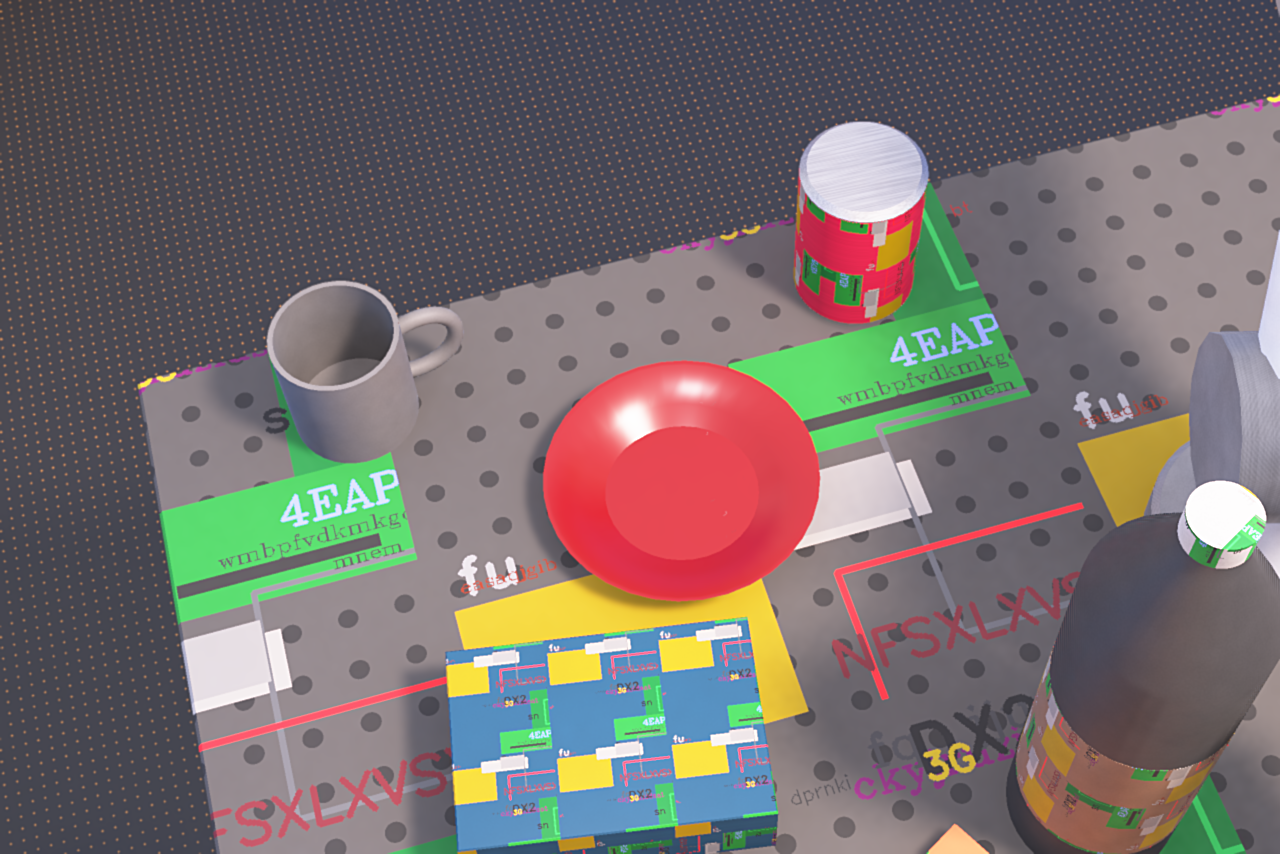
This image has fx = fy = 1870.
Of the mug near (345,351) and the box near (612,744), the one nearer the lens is the box.
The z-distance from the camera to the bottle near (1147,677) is 763mm.
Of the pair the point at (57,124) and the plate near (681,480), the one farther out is the point at (57,124).
